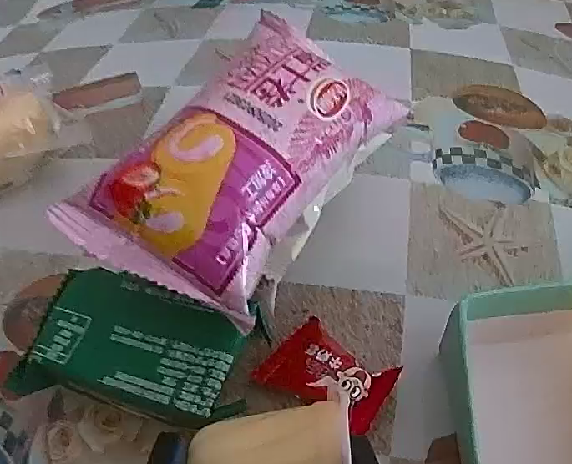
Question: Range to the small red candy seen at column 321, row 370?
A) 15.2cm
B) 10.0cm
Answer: A) 15.2cm

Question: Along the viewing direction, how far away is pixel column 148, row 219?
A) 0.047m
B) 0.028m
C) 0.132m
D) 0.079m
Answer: C) 0.132m

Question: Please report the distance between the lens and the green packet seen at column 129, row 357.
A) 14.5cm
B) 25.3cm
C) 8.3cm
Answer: A) 14.5cm

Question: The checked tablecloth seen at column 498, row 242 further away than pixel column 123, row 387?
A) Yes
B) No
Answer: A) Yes

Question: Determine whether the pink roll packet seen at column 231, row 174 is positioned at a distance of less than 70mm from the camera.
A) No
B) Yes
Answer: A) No

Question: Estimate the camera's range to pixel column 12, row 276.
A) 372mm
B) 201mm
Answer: B) 201mm

